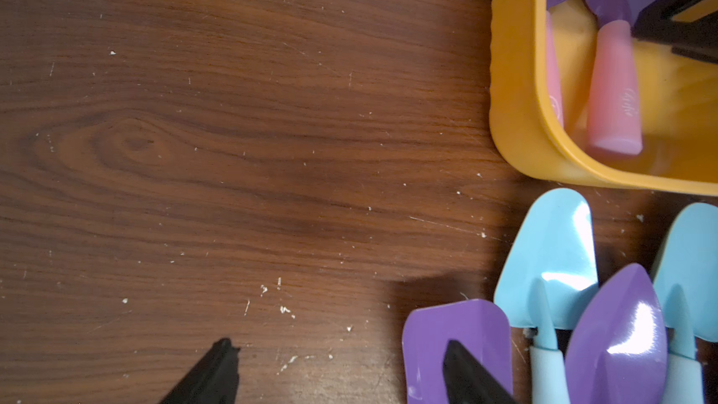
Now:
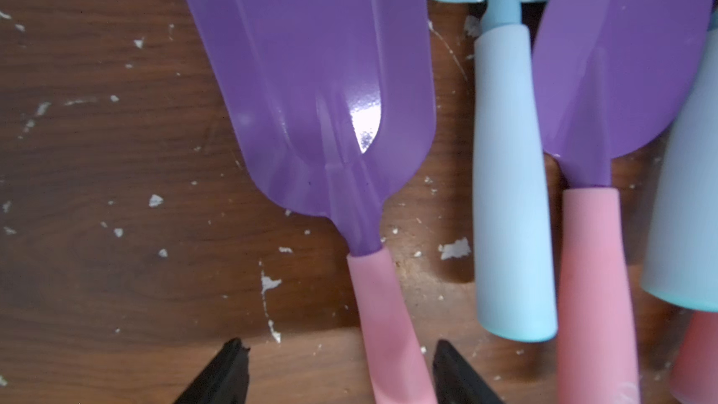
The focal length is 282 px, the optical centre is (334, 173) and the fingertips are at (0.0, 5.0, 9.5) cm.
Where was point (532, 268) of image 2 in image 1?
out of view
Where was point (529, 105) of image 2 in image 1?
[567, 402]
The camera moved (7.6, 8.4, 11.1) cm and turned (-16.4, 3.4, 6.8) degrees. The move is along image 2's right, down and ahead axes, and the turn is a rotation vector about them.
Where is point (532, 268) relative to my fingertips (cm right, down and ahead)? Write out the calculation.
Same point in image 1: out of view, so can't triangulate
Estimated depth ≈ 9.8 cm
Right of the camera ≈ 6.9 cm
Down from the camera ≈ 3.1 cm
Offset = (right, down, depth) - fingertips = (6.9, 3.1, 9.8) - (0.0, 5.0, 9.5) = (6.9, -1.9, 0.3) cm
Between the fingers? no
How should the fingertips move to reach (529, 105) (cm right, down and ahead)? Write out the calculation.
Same point in image 1: (567, 402)
Lens distortion: small, but non-square pixels can throw off triangulation
Estimated depth ≈ 10.1 cm
Right of the camera = (x - centre x) * depth / focal length = (529 - 334) * 10.1 / 282 = 7.0 cm
Down from the camera = (y - centre y) * depth / focal length = (105 - 173) * 10.1 / 282 = -2.4 cm
Offset = (right, down, depth) - fingertips = (7.0, -2.4, 10.1) - (0.0, 5.0, 9.5) = (7.0, -7.4, 0.6) cm
Between the fingers? no
